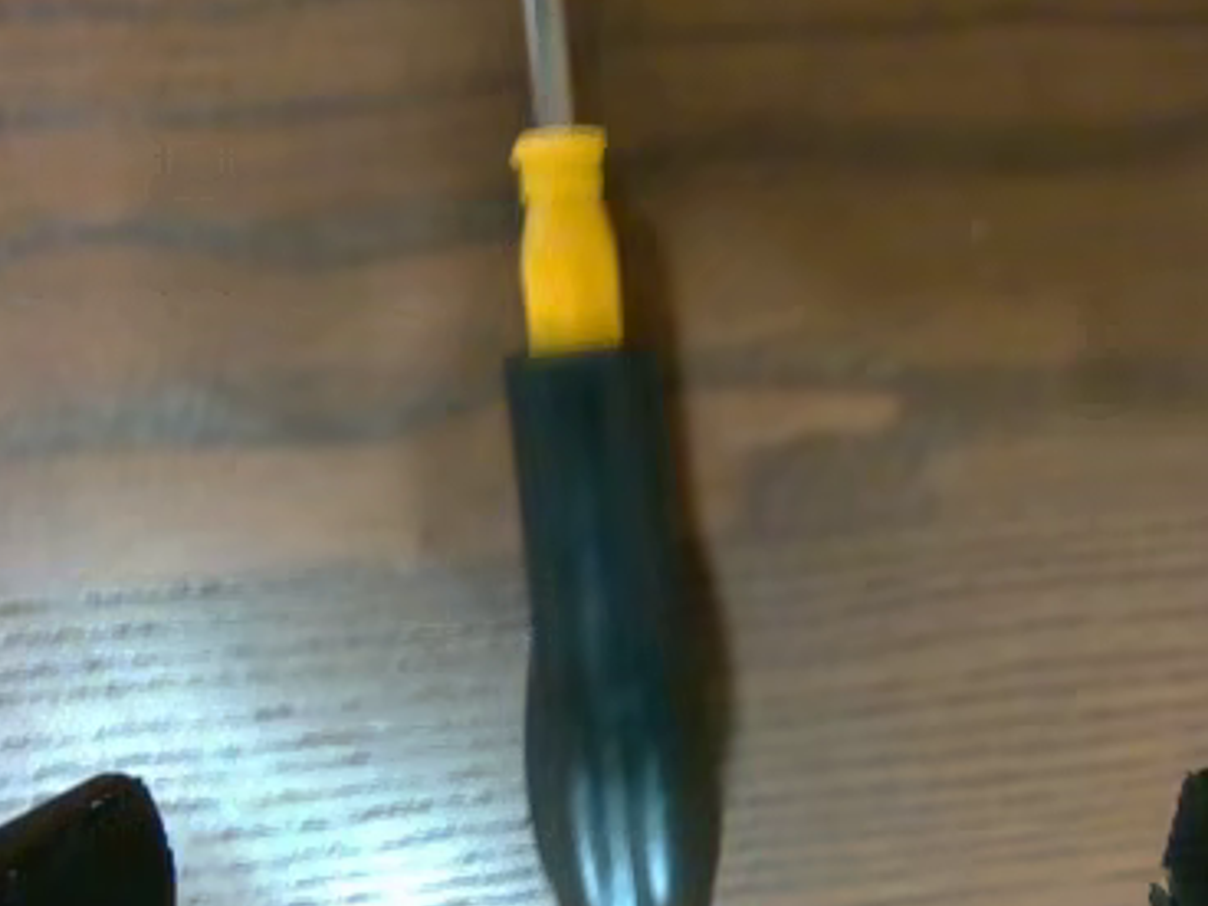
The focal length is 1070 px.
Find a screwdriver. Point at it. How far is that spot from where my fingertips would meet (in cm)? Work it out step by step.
Where the fingertips would meet: at (644, 862), depth ≈ 9.5 cm
Screwdriver: at (615, 677), depth ≈ 12.3 cm
Forward = object depth - fingertip depth = 12.3 - 9.5 = 2.8 cm
Right of the fingertips ≈ -0.3 cm
Down from the fingertips ≈ -1.1 cm
Straight-line distance = √(forward² + right² + down²) = √(2.8² + (-0.3)² + (-1.1)²) = 3.0 cm
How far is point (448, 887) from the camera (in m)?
0.14
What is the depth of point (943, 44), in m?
0.13
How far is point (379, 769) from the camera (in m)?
0.14
